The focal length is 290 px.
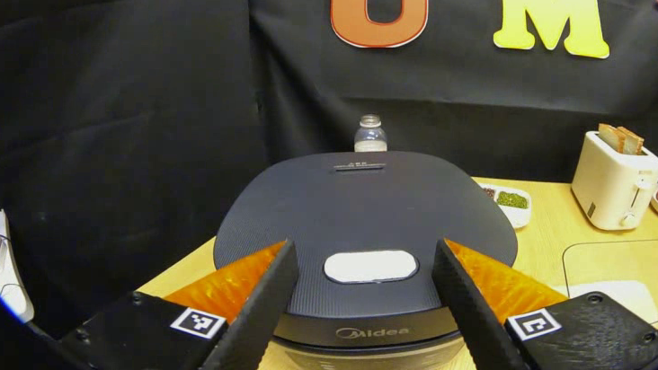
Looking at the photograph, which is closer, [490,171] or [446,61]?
[446,61]

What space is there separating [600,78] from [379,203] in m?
0.763

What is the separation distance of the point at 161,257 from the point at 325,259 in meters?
0.806

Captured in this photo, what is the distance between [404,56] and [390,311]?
69.2cm

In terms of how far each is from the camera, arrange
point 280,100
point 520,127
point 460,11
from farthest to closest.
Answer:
point 280,100
point 520,127
point 460,11

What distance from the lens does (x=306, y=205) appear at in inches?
8.77

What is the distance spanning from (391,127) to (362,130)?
10.91 inches

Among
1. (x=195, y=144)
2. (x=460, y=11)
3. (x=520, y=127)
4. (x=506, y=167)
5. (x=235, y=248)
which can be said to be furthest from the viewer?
(x=195, y=144)

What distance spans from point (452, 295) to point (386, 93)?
2.222ft

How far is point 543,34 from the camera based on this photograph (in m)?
0.466

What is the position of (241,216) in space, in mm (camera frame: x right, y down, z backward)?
(-68, 30, -214)

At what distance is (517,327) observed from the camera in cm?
6.7

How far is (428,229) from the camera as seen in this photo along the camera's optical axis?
0.183 meters

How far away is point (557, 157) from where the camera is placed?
1.941 feet

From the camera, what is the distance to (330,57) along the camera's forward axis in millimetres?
710

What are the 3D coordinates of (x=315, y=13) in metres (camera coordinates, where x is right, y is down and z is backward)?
(-0.056, -0.529, -0.660)

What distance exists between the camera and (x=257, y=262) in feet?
0.461

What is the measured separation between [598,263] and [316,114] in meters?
0.801

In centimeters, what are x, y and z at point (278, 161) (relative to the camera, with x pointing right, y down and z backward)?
(-16.9, -8.5, -93.7)

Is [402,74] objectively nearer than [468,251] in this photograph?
No

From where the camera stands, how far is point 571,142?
55.6 centimetres

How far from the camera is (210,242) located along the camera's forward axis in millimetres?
475

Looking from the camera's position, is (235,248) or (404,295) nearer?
(404,295)
